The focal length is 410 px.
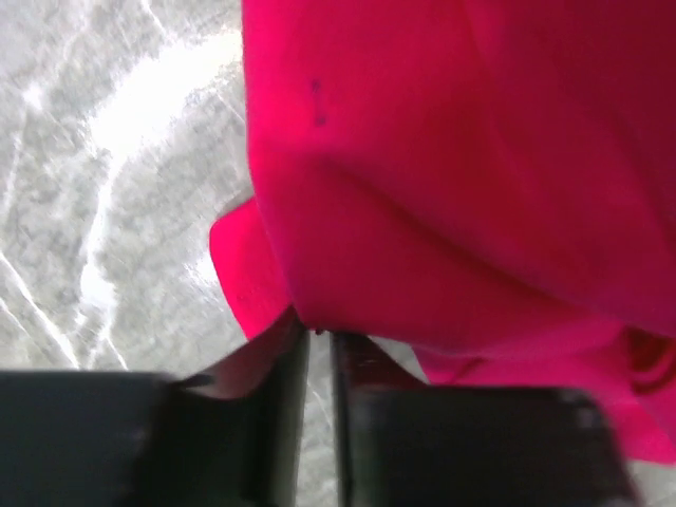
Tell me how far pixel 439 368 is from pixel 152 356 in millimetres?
115

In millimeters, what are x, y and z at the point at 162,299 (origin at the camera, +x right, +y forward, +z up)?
(-67, 157, -17)

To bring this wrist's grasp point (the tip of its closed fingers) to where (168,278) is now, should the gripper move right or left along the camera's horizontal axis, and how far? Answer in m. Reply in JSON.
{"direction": "left", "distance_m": 0.057}

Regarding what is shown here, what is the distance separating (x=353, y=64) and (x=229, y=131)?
0.184ft

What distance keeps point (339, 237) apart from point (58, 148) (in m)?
0.100

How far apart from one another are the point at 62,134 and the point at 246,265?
0.071 m

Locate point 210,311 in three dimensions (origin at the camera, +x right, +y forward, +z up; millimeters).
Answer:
(-49, 160, -21)

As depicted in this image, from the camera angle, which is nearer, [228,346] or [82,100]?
[82,100]

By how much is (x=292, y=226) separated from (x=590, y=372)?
104 mm

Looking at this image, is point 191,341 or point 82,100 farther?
point 191,341

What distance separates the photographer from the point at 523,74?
85mm

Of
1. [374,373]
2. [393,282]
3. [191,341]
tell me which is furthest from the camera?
[191,341]

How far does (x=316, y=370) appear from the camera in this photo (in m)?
0.134

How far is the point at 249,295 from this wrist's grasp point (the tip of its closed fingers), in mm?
26

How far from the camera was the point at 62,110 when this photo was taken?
0.126m

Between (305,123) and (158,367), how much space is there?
0.130 m

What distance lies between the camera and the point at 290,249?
0.104 meters

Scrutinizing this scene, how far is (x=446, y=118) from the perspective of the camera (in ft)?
0.284

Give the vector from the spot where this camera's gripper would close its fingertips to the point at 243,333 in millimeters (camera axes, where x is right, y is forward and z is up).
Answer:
(-30, 11, -12)

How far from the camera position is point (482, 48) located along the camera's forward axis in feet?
0.275

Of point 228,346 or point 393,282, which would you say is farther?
point 228,346

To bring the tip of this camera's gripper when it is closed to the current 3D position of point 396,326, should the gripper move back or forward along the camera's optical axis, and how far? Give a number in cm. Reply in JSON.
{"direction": "back", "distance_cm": 4.2}

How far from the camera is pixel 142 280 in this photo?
6.04 inches

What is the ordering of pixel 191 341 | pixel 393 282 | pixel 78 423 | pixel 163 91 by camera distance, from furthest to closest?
pixel 191 341
pixel 163 91
pixel 393 282
pixel 78 423

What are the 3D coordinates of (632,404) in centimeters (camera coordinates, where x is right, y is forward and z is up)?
(9.8, 13.5, -4.9)

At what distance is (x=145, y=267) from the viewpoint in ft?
0.495

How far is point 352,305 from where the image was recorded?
10.6cm
